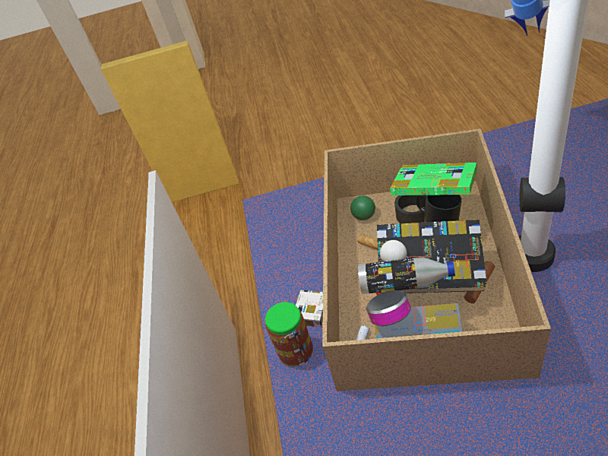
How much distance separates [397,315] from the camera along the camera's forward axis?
1009 mm

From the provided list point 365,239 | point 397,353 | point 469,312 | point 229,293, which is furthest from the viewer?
point 229,293

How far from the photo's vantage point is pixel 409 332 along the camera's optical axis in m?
1.063

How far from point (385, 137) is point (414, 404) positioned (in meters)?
1.858

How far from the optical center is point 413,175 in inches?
50.60

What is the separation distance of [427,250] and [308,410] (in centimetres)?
42.2

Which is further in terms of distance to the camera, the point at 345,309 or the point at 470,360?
the point at 345,309

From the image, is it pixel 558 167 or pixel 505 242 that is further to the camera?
pixel 505 242

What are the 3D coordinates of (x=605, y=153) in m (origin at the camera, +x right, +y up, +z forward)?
(0.815, 0.203, 1.427)

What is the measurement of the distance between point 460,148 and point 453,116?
143.4 cm

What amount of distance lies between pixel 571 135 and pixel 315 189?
0.744 meters

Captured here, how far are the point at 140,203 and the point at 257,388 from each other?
4.288 feet

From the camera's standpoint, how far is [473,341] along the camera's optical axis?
37.27 inches

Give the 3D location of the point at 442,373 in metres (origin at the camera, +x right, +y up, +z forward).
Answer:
(0.271, -0.284, 1.029)

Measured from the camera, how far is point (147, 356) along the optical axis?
3.384 ft

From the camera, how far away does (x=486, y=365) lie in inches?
39.51

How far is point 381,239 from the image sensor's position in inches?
46.60

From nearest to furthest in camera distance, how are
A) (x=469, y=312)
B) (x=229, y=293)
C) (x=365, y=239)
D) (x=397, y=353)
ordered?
(x=397, y=353) → (x=469, y=312) → (x=365, y=239) → (x=229, y=293)

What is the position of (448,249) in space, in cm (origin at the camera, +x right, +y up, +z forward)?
(31.5, -4.7, 114.9)

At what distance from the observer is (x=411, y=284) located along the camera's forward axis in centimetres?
105.7

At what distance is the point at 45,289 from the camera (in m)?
2.393

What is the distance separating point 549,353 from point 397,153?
608 mm
